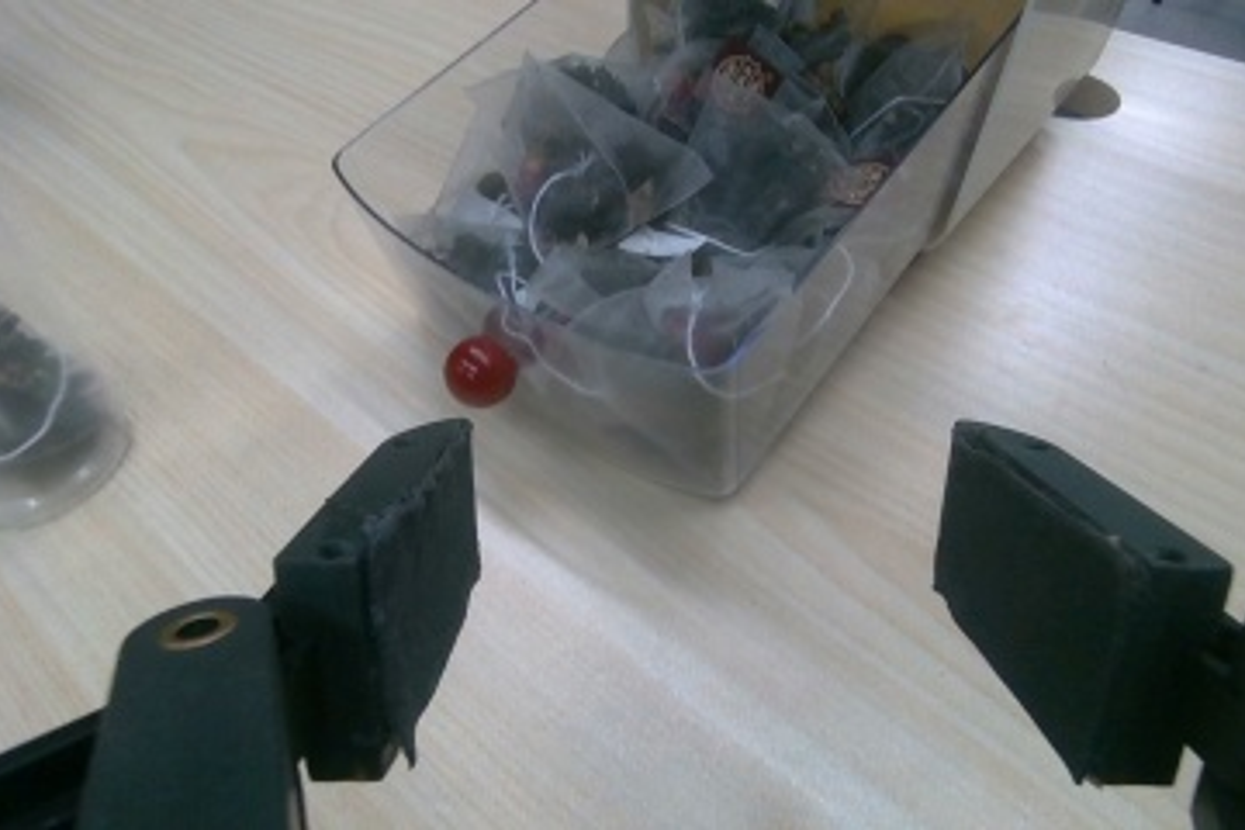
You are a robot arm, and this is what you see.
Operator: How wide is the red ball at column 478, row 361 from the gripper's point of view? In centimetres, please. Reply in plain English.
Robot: A gripper closing on the red ball at column 478, row 361 needs an opening of about 1.6 centimetres.
